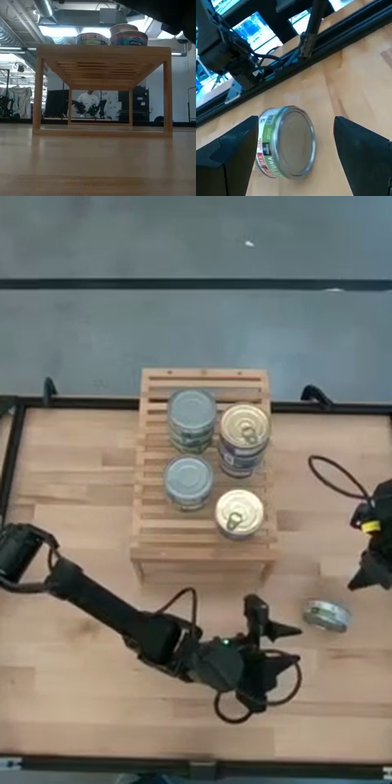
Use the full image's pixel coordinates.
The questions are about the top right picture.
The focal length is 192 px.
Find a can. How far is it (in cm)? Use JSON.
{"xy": [287, 142], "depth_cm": 20.8}
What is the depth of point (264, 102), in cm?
40.2
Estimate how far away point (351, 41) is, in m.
0.351
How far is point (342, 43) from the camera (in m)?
0.356
